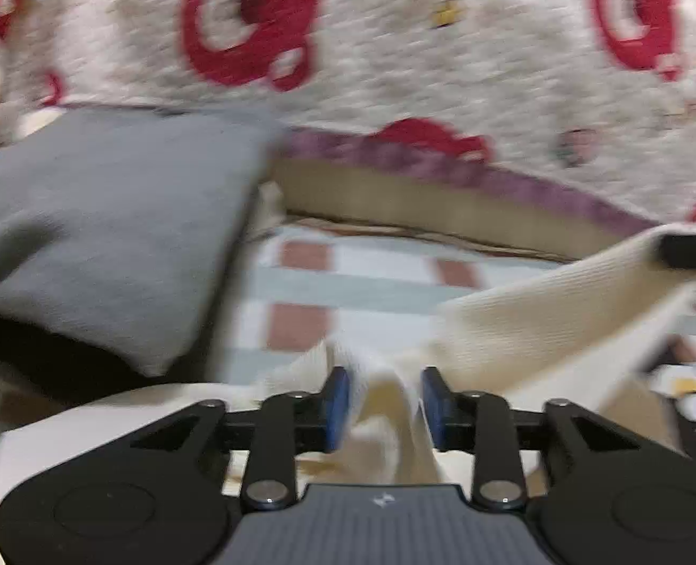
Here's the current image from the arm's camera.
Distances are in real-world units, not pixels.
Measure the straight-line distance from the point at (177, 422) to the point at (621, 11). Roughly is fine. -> Measured in 3D, the distance from the point at (177, 422) to the point at (621, 11) is 0.72 m.
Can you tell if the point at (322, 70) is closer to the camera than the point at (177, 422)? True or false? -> false
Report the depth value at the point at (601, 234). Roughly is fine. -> Measured from the camera, the point at (601, 234) is 0.60 m away.
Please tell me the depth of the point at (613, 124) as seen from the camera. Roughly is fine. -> The camera is separated from the point at (613, 124) by 0.49 m.
